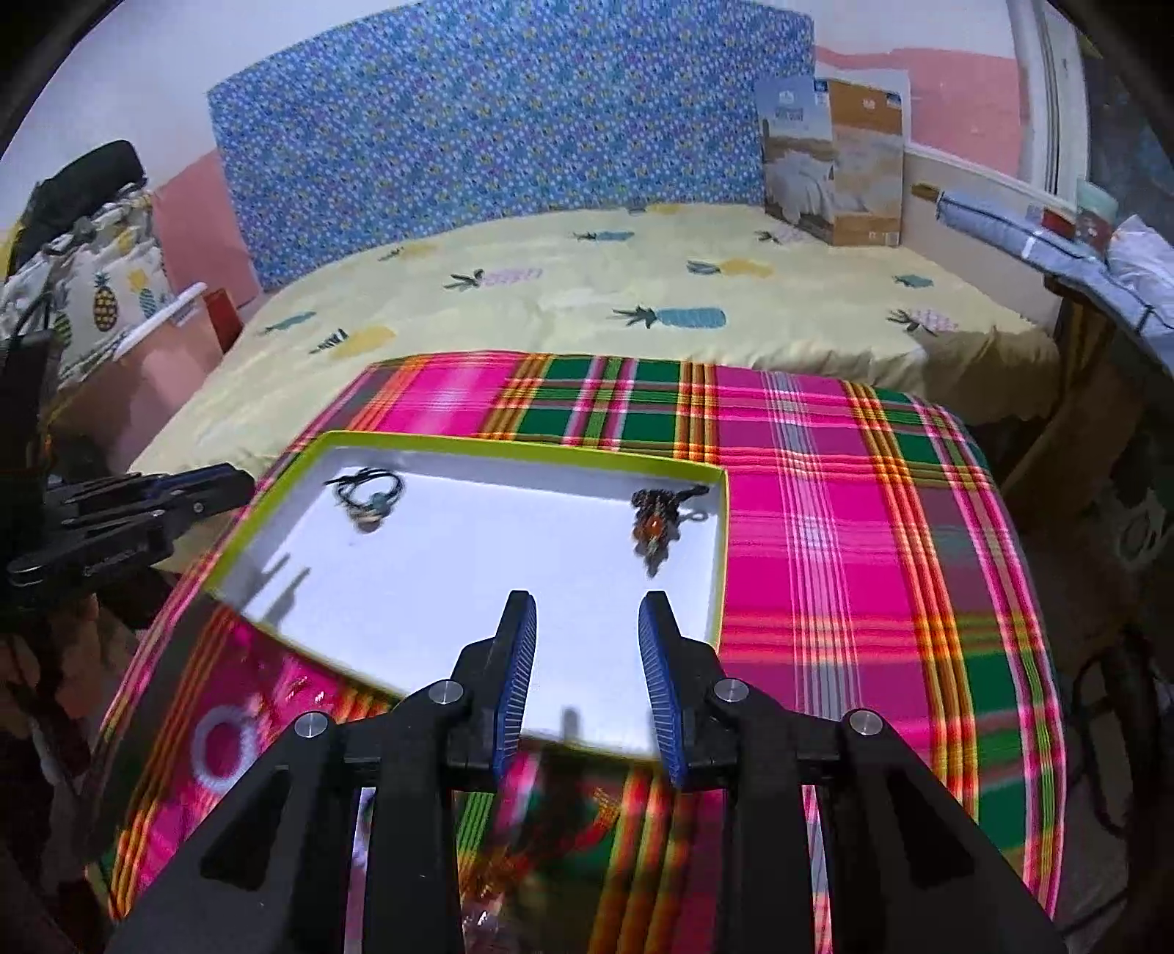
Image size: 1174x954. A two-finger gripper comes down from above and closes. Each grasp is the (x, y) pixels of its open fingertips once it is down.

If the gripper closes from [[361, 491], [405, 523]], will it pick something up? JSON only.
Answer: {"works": true}

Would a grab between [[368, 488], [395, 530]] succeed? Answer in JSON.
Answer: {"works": true}

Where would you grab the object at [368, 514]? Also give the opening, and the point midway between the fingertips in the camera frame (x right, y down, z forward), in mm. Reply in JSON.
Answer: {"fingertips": [[360, 493], [395, 529]], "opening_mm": 53, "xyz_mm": [-135, 11, 272]}

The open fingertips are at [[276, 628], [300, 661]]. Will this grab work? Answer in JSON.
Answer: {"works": false, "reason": "too_narrow"}

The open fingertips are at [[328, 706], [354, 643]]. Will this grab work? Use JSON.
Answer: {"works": true}

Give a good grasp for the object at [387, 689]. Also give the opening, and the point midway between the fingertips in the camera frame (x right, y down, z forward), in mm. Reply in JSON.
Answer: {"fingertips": [[298, 677], [319, 639]], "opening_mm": 25, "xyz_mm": [-145, 87, 194]}

